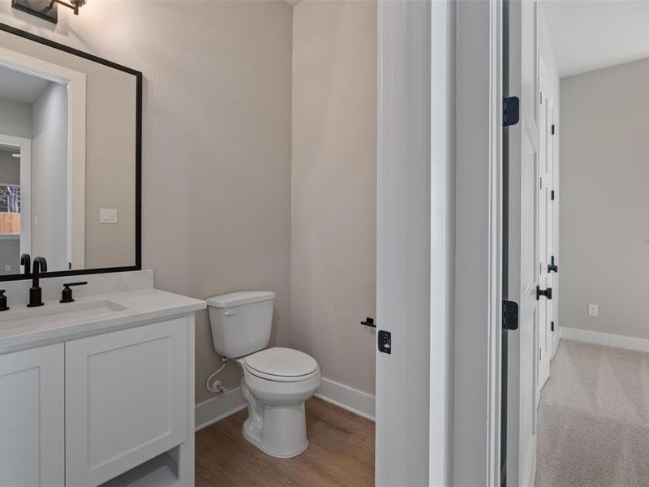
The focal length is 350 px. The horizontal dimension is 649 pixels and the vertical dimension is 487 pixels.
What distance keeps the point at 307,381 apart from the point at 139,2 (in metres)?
2.05

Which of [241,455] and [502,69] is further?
[241,455]

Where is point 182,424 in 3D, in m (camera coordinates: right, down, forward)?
(-0.57, 0.73, 1.44)

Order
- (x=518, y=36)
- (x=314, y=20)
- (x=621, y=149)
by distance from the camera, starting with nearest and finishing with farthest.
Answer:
(x=518, y=36) → (x=314, y=20) → (x=621, y=149)

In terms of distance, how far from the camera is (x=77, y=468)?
116cm

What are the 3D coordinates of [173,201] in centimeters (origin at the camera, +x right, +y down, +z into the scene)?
(-81, -22, 190)

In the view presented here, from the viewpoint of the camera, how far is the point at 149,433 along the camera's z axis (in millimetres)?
1336

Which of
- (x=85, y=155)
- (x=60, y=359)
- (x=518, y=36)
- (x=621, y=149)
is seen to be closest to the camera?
(x=518, y=36)

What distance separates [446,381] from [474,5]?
35.7 inches

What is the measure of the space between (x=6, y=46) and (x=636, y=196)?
178 inches

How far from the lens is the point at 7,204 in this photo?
1403mm

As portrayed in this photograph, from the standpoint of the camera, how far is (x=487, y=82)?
2.61 feet

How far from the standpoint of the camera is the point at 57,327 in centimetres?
112

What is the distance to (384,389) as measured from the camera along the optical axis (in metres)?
0.78

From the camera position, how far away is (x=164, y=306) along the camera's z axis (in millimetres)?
1411

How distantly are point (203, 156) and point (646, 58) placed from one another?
3.94m

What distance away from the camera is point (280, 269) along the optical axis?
2.47 m

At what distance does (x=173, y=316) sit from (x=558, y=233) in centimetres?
356

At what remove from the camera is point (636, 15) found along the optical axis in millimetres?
2381

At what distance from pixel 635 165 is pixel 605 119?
0.53m

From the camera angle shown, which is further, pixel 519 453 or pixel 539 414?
pixel 539 414

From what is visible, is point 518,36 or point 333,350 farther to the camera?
point 333,350

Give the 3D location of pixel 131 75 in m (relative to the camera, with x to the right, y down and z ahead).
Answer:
(-0.93, -0.82, 1.73)
